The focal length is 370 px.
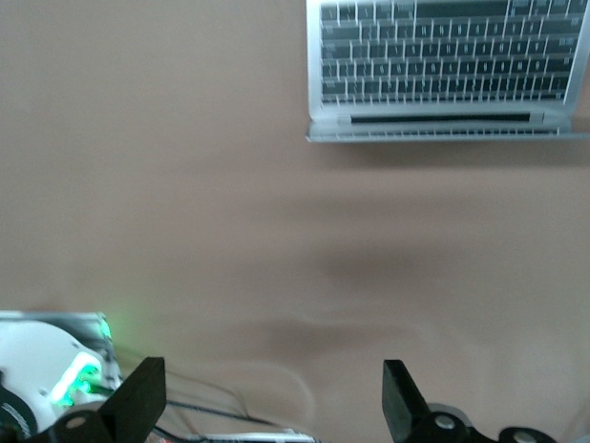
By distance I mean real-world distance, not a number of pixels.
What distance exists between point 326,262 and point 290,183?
0.119 m

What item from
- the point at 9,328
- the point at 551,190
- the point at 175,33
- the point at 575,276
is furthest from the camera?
the point at 9,328

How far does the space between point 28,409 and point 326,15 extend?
60.5 centimetres

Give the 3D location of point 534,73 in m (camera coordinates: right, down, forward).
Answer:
(0.262, -0.163, 0.401)

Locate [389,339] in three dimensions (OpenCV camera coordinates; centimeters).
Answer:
(14.0, 17.5, 54.5)

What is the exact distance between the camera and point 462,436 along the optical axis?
0.318 feet

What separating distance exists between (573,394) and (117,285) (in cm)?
71.8

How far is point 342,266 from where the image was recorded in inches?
19.86

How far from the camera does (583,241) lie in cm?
47.4

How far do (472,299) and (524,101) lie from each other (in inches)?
10.43

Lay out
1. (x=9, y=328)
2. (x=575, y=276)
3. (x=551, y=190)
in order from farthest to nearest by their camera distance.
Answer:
(x=9, y=328) > (x=575, y=276) > (x=551, y=190)

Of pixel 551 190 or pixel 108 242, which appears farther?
pixel 108 242

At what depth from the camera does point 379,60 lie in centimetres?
40.3

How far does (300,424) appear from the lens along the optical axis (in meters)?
0.618

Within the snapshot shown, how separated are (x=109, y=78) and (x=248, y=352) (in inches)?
16.42

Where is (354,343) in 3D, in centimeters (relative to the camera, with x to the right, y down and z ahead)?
(8.9, 18.3, 55.1)

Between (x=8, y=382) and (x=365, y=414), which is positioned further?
(x=365, y=414)

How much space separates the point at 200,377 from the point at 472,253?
45.2 cm

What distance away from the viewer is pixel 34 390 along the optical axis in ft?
1.619

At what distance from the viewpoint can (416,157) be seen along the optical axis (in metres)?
0.445

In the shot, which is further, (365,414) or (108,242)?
(365,414)

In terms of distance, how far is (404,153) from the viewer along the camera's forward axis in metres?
0.443

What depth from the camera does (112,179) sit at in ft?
1.556
